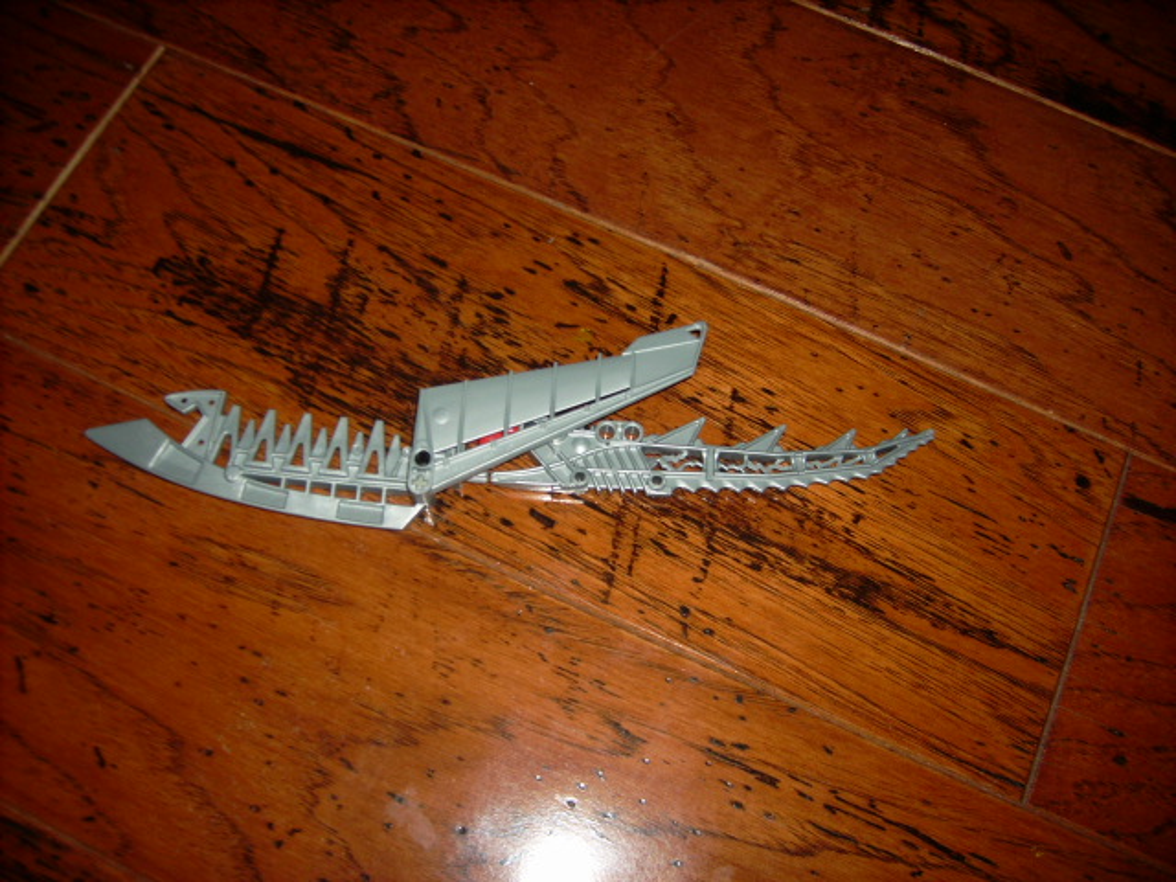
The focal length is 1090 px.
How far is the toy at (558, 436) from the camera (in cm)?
34.2
